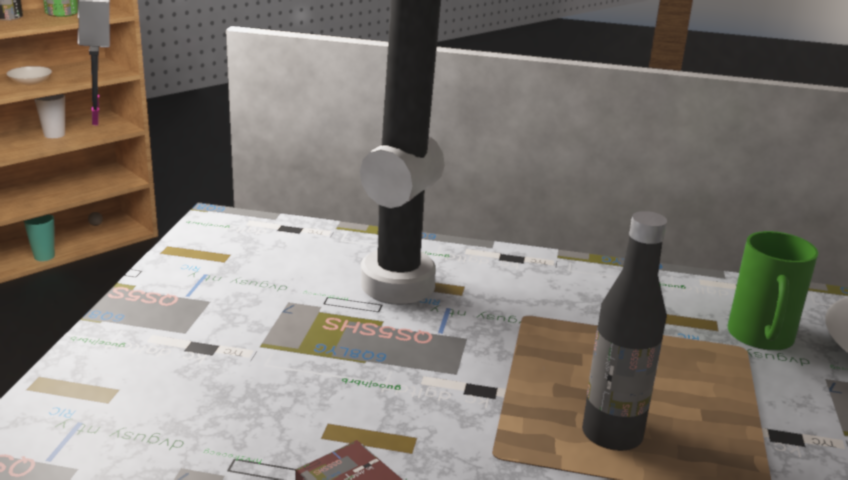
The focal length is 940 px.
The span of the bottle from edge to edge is 6 cm.
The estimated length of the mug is 14 cm.
